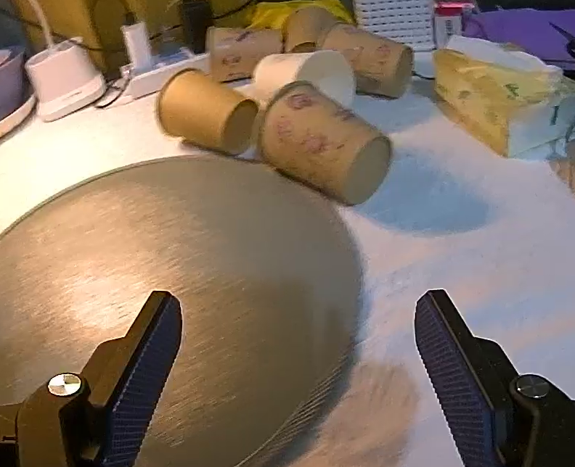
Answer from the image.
For this image, determine the depth of pixel [133, 331].
a. 15.6 inches b. 7.8 inches c. 3.9 inches
c

For this image, determine the depth of the power strip seen at [159, 68].
a. 13.6 inches b. 31.2 inches c. 20.6 inches
c

For this image, determine the depth of the plain brown cup seen at [208, 119].
a. 3.2 inches b. 14.3 inches c. 30.5 inches d. 6.7 inches
b

